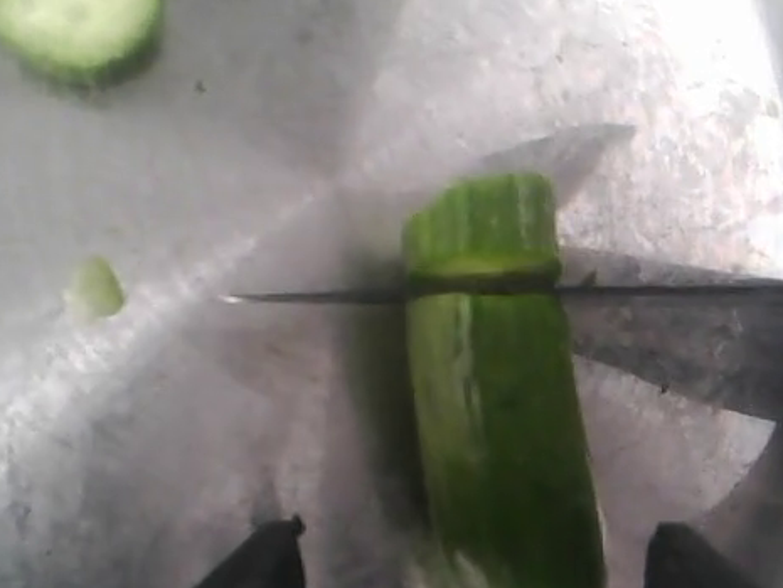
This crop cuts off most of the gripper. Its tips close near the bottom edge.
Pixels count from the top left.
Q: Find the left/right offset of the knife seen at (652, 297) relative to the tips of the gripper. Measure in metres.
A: The lateral move that lines the hand up with the knife seen at (652, 297) is 0.031 m right.
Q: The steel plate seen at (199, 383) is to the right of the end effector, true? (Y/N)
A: N
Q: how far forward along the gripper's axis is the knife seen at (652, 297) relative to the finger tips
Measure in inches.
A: The fingertips would come level with the knife seen at (652, 297) after a forward move of 1.6 in.
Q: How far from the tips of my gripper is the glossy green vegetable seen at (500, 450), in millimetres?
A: The separation between the fingertips and the glossy green vegetable seen at (500, 450) measures 24 mm.
